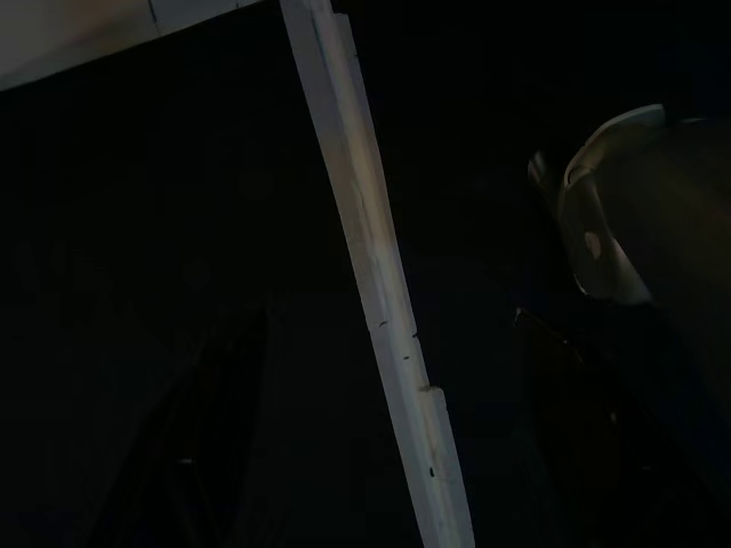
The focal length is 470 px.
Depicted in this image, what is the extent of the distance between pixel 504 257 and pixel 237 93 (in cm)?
34.3

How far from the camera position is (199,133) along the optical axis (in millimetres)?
519

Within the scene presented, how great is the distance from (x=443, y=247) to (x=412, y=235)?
0.119 feet

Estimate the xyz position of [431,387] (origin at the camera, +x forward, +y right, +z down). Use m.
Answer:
(0.559, 0.075, 0.135)

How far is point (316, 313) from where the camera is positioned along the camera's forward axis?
54.8 cm

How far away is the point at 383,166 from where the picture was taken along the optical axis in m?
0.504

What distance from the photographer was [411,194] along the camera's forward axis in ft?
1.663

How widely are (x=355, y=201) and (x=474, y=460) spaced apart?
1.144ft

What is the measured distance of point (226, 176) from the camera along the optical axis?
52.4cm

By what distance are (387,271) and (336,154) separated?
141 mm

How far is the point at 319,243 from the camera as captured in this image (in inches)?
20.83

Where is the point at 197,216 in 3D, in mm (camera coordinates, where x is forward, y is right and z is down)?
(543, -201, -70)

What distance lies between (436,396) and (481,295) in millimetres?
138

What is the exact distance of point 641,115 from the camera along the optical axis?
0.230 m

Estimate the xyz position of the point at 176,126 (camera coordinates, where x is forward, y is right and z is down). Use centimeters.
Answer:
(52.1, -21.6, -16.9)

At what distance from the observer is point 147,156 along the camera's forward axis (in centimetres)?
53.3

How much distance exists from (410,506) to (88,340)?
46.7 cm

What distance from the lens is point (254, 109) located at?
1.656 ft
